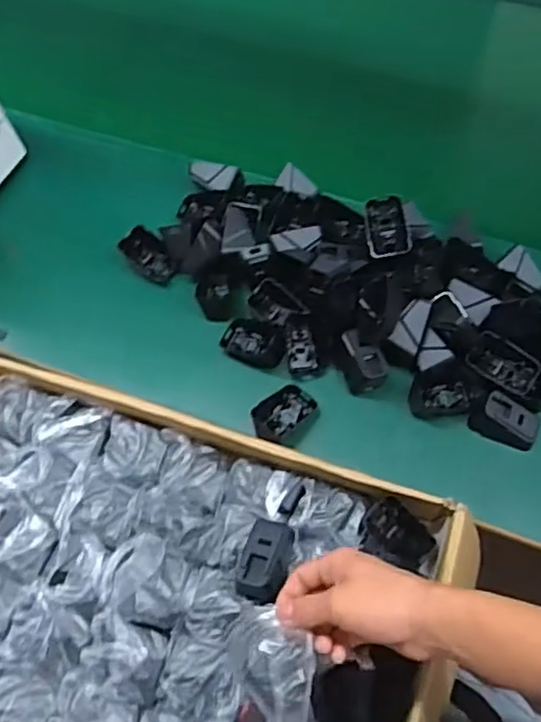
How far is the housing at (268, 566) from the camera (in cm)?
61.5
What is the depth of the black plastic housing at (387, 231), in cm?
77.5
